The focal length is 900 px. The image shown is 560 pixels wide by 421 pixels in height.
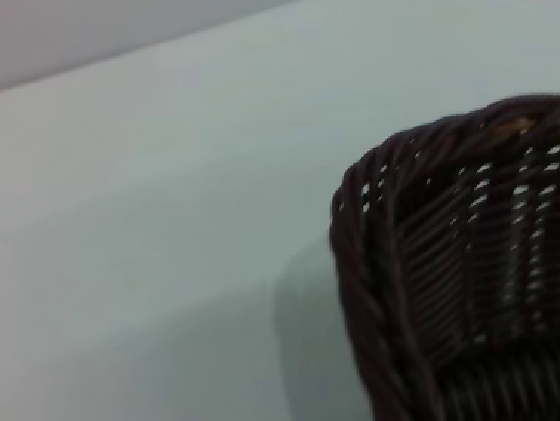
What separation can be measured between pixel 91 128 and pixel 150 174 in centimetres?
4.1

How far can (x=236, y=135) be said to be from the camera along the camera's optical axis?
438 mm

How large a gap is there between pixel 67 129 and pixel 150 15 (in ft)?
0.23

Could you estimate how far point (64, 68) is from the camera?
17.76 inches

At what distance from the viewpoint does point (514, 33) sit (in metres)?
0.46

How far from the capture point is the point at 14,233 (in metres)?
0.41

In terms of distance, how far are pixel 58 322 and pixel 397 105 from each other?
0.626ft

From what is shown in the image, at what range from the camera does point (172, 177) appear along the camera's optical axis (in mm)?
423

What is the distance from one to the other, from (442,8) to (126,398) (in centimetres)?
25.8

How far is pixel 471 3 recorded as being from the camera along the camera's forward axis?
1.558ft

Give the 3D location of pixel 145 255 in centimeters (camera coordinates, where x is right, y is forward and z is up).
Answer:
(-5.9, 40.0, -2.0)

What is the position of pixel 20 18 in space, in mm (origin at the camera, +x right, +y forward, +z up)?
(-117, 417, 86)

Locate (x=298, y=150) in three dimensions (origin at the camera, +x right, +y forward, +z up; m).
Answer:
(0.009, 0.432, 0.029)

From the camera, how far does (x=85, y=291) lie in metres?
0.39

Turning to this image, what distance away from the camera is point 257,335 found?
37.9 centimetres

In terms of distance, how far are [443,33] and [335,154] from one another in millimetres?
93

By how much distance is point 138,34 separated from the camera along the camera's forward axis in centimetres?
45.5
